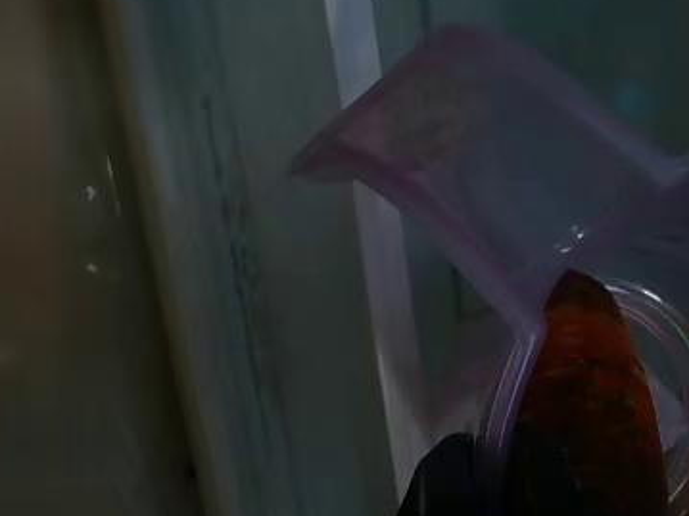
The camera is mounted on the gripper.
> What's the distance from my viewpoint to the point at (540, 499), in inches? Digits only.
3.1
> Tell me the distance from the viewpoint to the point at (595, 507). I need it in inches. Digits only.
3.0
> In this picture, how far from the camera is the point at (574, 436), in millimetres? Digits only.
102
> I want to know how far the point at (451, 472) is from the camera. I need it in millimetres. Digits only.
85
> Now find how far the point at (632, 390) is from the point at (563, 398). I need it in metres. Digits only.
0.011
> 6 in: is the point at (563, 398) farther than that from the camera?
no
